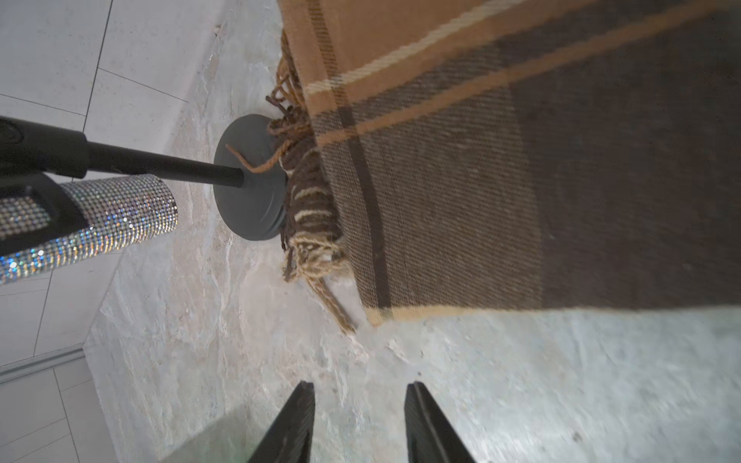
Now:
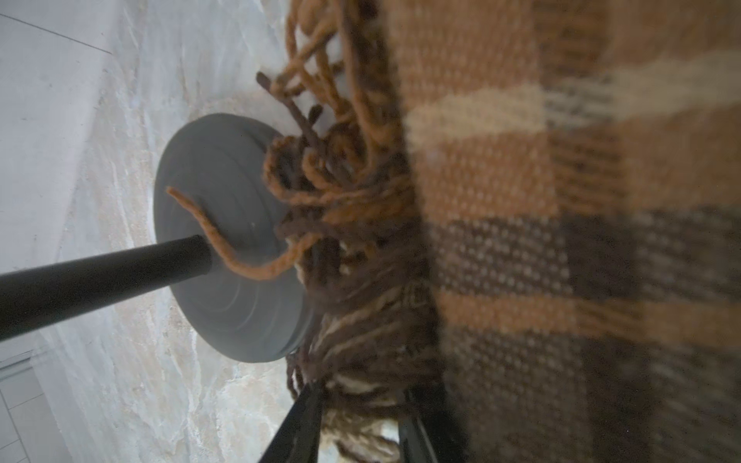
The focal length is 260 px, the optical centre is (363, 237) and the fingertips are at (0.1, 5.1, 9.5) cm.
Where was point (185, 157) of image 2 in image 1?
[233, 136]
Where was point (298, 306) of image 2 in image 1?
[283, 185]
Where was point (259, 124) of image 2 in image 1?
[266, 117]
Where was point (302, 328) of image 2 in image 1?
[285, 198]
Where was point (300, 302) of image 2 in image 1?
[284, 181]
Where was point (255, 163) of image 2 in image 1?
[264, 127]
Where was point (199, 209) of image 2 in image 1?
[238, 152]
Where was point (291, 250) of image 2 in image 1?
[277, 151]
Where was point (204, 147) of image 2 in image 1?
[242, 126]
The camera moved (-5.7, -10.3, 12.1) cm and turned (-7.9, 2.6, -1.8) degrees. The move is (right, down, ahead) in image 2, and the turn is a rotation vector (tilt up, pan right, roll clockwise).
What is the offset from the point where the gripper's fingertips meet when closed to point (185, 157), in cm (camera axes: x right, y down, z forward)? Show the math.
Match in image 1: (233, 136)
Lens distortion: small, but non-square pixels can throw off triangulation
Estimated depth ≈ 13.4 cm
Right of the camera ≈ -9.2 cm
Down from the camera ≈ -3.9 cm
Offset = (right, down, depth) - fingertips = (-9.2, -3.9, 13.4) - (0.1, 5.1, 9.5) = (-9.3, -9.0, 3.9) cm
Between the fingers? no
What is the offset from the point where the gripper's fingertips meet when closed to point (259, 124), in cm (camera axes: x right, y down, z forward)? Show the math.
Match in image 1: (266, 117)
Lens distortion: small, but non-square pixels can throw off triangulation
Estimated depth ≈ 11.6 cm
Right of the camera ≈ -4.6 cm
Down from the camera ≈ -4.7 cm
Offset = (right, down, depth) - fingertips = (-4.6, -4.7, 11.6) - (0.1, 5.1, 9.5) = (-4.7, -9.8, 2.1) cm
Between the fingers? no
